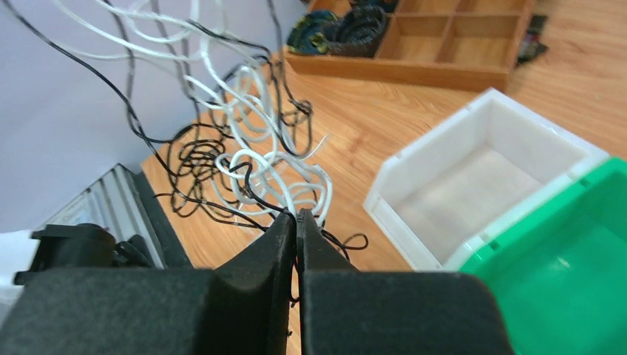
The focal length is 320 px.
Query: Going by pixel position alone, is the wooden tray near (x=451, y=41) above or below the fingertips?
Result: The wooden tray near (x=451, y=41) appears above the fingertips in the image.
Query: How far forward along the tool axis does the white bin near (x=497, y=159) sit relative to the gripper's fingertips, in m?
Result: About 0.17 m along the axis.
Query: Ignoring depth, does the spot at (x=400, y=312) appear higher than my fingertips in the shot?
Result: No.
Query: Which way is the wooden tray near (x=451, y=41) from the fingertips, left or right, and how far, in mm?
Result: Maybe 210 mm right.
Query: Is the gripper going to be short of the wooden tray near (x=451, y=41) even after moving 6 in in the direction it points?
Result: Yes
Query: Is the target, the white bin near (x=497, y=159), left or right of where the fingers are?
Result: My answer: right.
